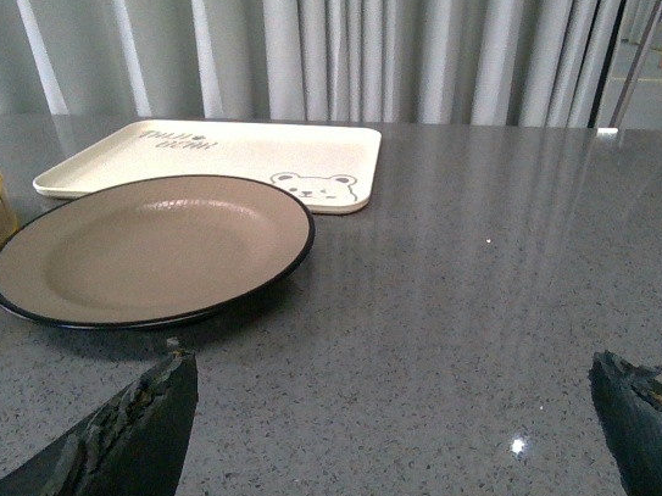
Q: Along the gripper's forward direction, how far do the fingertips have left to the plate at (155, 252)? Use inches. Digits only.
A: 10.2
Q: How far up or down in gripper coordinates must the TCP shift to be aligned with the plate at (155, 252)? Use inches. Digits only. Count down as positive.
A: 4.8
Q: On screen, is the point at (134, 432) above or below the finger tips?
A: below
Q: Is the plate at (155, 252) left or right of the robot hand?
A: left
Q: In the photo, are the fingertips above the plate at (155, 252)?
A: no
